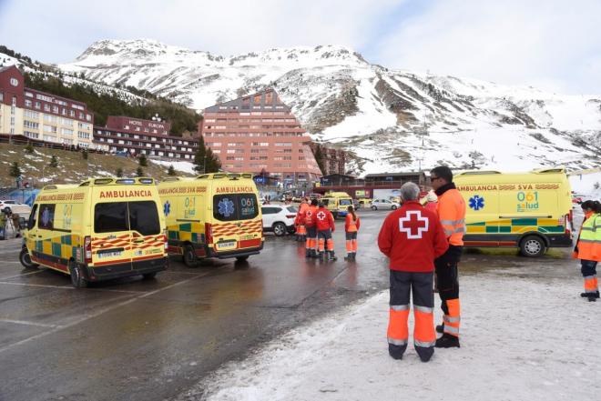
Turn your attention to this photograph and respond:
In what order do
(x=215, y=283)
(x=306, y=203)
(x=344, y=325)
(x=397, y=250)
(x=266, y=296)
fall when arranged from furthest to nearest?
(x=306, y=203) → (x=215, y=283) → (x=266, y=296) → (x=344, y=325) → (x=397, y=250)

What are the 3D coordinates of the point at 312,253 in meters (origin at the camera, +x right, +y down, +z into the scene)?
(0.39, 1.67, 13.73)

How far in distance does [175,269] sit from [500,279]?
8.18 meters

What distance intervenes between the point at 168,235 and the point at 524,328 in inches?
409

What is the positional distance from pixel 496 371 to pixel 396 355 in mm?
959

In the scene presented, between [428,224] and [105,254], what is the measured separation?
729cm

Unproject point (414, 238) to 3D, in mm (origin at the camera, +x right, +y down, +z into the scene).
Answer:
(1213, 406, 4621)

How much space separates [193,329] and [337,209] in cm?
2899

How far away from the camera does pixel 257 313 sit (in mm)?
7262

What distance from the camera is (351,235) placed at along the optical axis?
1322cm

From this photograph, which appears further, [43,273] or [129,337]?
[43,273]

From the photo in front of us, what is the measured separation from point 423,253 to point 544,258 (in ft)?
32.9

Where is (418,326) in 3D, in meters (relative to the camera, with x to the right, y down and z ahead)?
(1.24, 1.34, 4.59)

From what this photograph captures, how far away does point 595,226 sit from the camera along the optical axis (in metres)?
7.59

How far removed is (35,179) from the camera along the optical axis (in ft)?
197

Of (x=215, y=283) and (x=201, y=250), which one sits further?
(x=201, y=250)

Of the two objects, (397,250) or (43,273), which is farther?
(43,273)

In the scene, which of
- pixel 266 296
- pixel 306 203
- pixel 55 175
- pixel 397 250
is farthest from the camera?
pixel 55 175

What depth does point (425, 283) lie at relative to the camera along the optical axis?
459 centimetres

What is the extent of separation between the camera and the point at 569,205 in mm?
12828

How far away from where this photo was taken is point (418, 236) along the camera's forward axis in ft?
15.2

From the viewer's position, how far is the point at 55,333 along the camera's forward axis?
6.45 m

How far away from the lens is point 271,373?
179 inches
